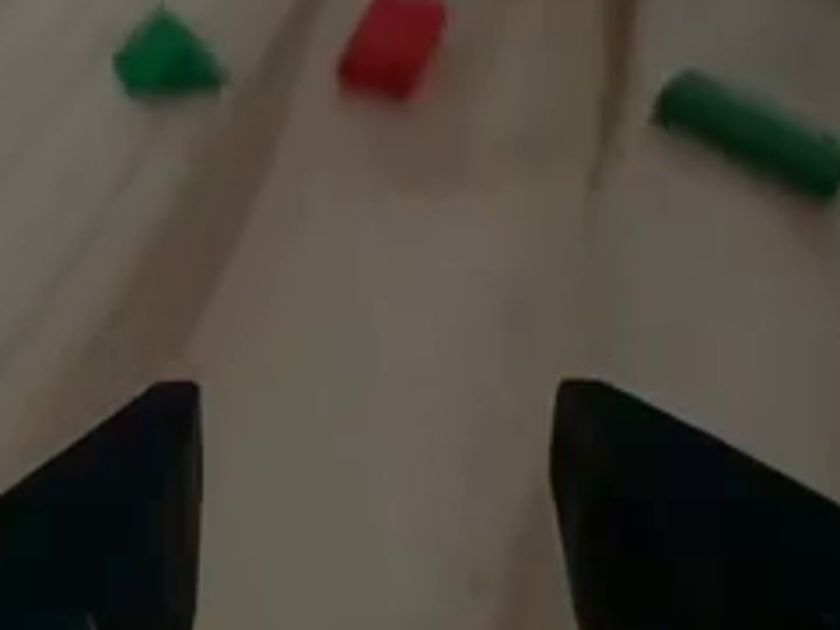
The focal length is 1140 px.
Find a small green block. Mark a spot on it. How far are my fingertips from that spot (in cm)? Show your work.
Where the fingertips would meet: pixel (389, 442), depth ≈ 11.0 cm
Small green block: pixel (162, 61), depth ≈ 44.7 cm
Ahead = object depth - fingertip depth = 44.7 - 11.0 = 33.7 cm
Right of the fingertips ≈ -5.8 cm
Down from the fingertips ≈ -9.1 cm
Total distance = sqrt(ahead^2 + right^2 + down^2) = sqrt(33.7^2 + (-5.8)^2 + (-9.1)^2) = 35.4 cm
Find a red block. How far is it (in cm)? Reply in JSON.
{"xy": [404, 22], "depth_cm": 46.9}
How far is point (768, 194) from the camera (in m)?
0.429
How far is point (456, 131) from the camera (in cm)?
44.3
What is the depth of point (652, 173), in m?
0.433
